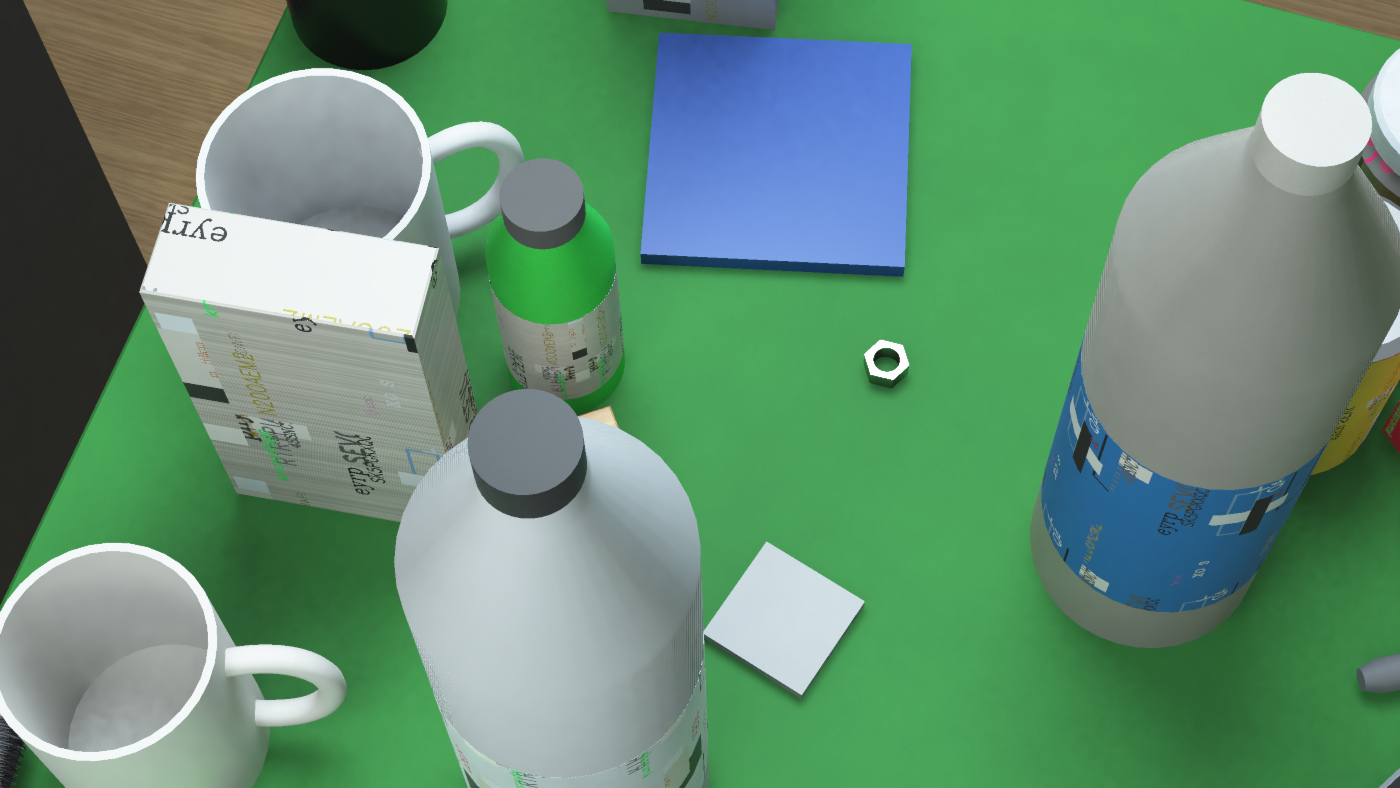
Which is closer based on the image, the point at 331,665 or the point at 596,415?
the point at 331,665

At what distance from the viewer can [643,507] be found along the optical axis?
66.3 centimetres

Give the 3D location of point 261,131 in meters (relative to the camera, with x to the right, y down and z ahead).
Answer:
(-0.170, -0.102, 0.929)

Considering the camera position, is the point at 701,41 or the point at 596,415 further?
the point at 701,41

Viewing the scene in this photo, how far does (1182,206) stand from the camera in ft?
2.298

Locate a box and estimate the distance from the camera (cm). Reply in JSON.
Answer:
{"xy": [312, 356], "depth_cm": 81.5}

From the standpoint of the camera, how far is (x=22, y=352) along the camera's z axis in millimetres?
1571

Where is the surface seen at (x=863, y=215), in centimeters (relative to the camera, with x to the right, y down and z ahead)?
(6.8, -7.4, 99.1)

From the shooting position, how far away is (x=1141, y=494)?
799mm

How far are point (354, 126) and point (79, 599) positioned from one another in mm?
215

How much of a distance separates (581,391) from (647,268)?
73mm

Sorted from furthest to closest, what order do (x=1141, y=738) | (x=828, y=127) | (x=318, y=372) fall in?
(x=828, y=127)
(x=1141, y=738)
(x=318, y=372)

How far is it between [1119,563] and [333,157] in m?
0.353

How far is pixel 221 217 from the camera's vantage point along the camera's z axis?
2.643 feet

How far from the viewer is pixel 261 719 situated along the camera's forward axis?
0.882m

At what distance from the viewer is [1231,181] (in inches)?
26.83

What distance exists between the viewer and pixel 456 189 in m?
1.009

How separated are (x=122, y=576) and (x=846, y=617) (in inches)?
10.66

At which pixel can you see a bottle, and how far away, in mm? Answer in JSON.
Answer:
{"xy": [558, 603], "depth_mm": 649}
